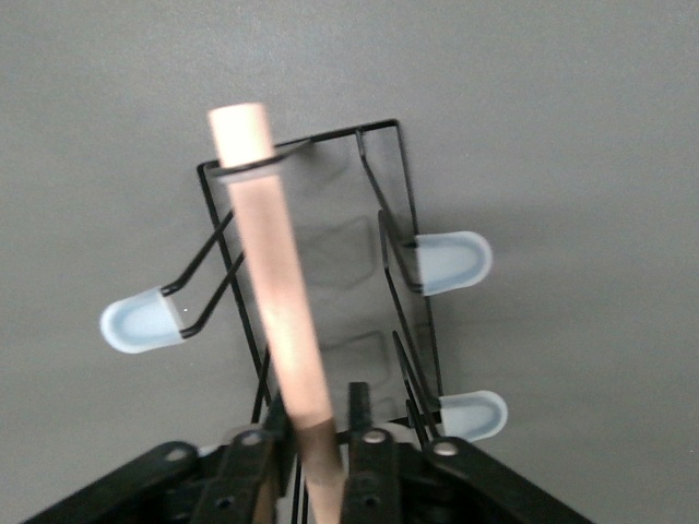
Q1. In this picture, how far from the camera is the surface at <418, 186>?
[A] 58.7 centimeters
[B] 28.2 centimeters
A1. B

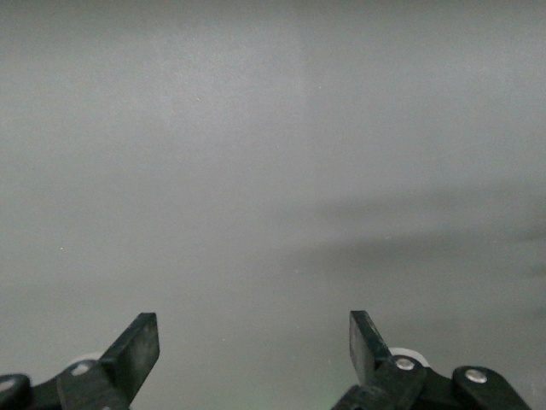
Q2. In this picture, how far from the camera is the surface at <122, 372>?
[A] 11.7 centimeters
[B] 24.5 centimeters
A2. A

